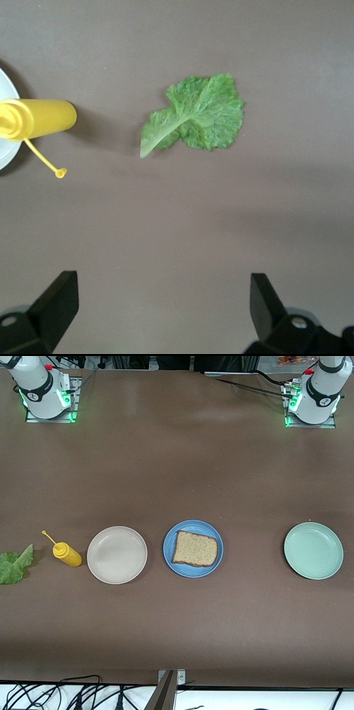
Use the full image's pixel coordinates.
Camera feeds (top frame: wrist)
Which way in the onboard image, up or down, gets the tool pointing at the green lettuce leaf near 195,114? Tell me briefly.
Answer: Up, in the image.
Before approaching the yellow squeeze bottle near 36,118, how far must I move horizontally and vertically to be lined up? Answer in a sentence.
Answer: The move is 159 millimeters left and 101 millimeters up.
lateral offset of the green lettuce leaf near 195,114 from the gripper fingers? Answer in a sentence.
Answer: That's 27 millimeters right.
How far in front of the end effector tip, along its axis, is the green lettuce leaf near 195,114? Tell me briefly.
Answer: About 286 millimeters along the axis.
